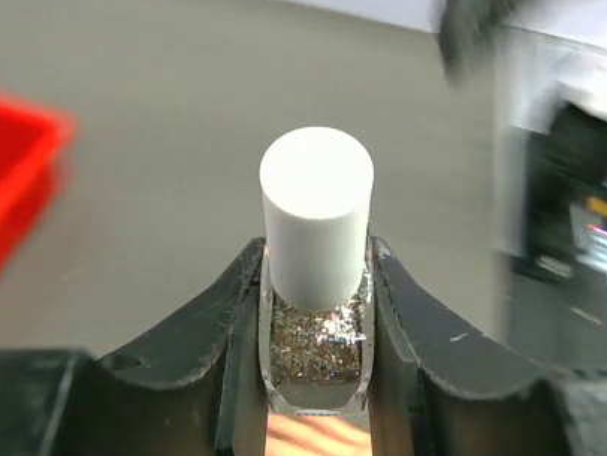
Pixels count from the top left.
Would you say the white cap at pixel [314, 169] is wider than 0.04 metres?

Nope

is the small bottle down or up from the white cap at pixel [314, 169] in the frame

Down

